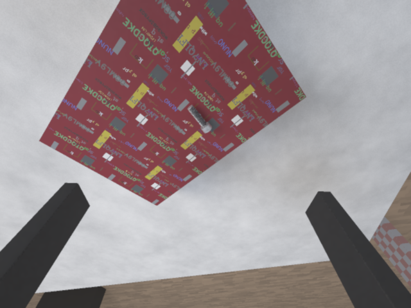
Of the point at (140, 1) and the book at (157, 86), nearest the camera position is the point at (140, 1).
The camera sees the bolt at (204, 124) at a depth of fourteen centimetres.
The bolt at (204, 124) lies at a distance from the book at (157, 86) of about four centimetres.
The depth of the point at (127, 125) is fourteen centimetres.
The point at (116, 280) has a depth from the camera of forty-one centimetres.
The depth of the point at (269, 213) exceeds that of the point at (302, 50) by thirteen centimetres.
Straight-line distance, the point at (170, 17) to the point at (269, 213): twenty-six centimetres.
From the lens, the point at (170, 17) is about ten centimetres away.
